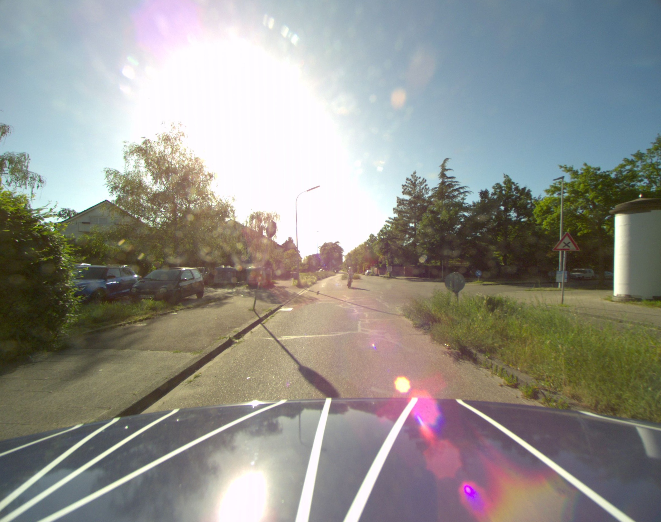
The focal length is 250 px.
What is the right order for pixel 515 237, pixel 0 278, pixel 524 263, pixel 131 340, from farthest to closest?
1. pixel 524 263
2. pixel 515 237
3. pixel 131 340
4. pixel 0 278

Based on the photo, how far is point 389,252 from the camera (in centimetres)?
4229

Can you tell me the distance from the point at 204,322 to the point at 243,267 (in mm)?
19527

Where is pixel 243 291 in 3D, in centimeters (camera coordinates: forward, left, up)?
(1646, 569, -205)

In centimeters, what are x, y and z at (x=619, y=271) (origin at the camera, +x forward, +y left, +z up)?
(1060, -1197, -46)

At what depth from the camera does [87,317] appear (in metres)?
6.39

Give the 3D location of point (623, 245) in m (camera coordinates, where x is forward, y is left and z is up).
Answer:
(10.49, -11.97, 0.60)

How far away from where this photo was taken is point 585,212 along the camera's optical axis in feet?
77.4

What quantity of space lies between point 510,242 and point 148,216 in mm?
47807

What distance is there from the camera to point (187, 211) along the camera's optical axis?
76.8 feet

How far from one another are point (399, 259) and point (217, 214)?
29.5 meters

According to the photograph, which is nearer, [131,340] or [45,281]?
[45,281]

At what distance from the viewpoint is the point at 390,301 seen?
42.4ft

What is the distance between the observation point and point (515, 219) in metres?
36.4

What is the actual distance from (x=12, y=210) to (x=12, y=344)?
217 centimetres

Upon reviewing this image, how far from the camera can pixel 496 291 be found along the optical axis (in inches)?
780

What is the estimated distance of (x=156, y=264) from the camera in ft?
80.1

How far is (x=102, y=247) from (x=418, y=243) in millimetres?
39078

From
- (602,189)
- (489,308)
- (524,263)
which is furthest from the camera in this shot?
(524,263)

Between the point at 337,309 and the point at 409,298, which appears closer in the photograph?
the point at 337,309

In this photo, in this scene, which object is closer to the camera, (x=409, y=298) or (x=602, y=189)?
(x=409, y=298)

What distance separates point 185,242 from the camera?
22.3 metres

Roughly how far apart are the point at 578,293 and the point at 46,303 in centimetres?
2548
